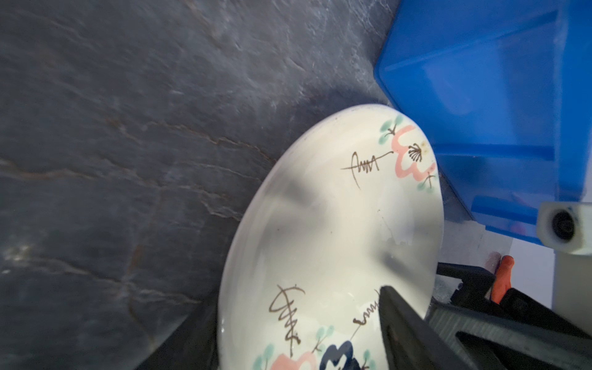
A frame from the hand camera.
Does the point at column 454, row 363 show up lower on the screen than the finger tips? Yes.
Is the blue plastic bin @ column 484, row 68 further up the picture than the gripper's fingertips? Yes.
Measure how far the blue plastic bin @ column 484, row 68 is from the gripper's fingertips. I'd put it at 5.5 inches.
